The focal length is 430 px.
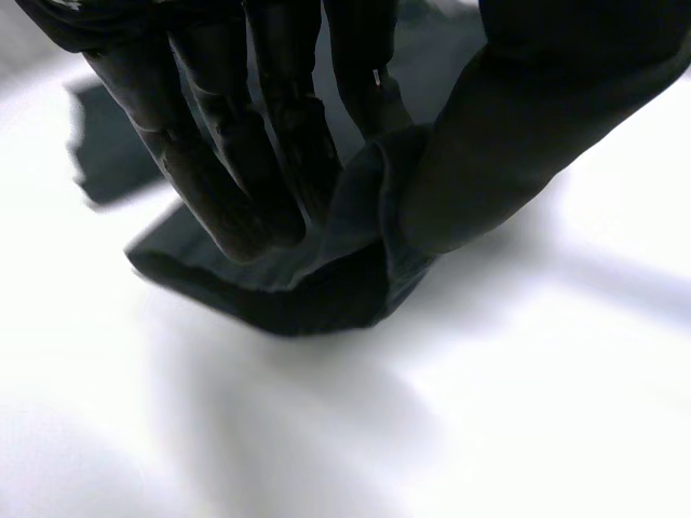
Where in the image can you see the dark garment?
(323, 286)

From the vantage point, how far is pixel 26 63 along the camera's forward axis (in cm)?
60.7

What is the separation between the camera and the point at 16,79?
0.605m

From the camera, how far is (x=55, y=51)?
0.628m
